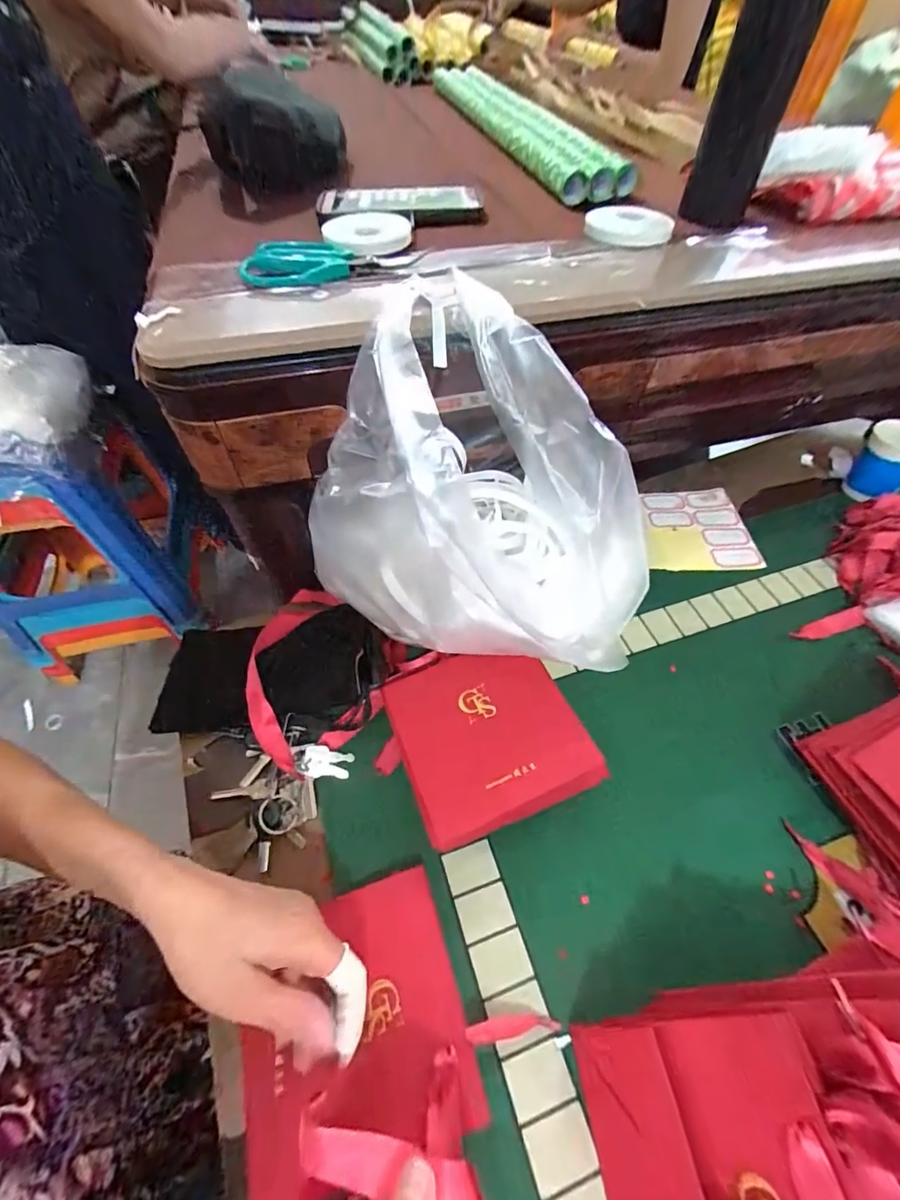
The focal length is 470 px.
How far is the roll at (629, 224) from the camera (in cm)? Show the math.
Edges: (583, 227), (674, 227)
Actual size ≈ 8.6 cm
Apparent size = 674 − 583 = 91 px
Depth = focal length × actual size / apparent size = 470 × 8.6 / 91 = 44.4 cm
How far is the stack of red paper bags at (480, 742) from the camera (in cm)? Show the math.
Edges: (425, 831), (600, 752)
Actual size ≈ 16.8 cm
Apparent size = √((600 − 425)² + (831 − 752)²) = 192 px
Depth = focal length × actual size / apparent size = 470 × 16.8 / 192 = 41.1 cm
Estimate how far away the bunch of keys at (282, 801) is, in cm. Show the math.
Edges: (353, 755), (259, 873)
Actual size ≈ 12.8 cm
Apparent size = √((353 − 259)² + (873 − 755)²) = 151 px
Depth = focal length × actual size / apparent size = 470 × 12.8 / 151 = 39.8 cm
